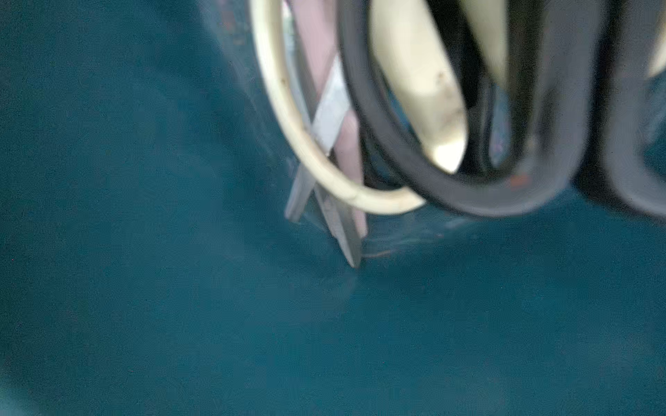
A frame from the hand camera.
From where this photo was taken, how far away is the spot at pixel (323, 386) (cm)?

5.9 cm

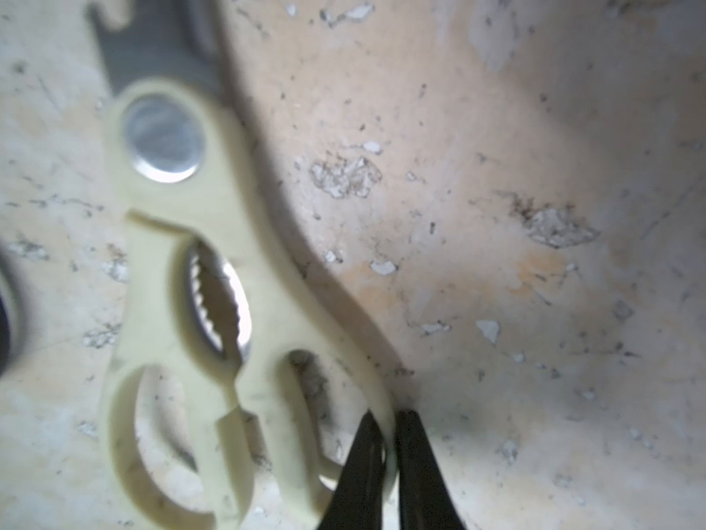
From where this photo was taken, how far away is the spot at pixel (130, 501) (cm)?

10.2 cm

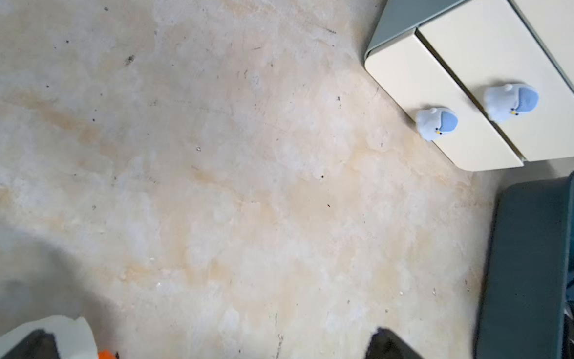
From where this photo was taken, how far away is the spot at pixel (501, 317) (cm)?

36.2 cm

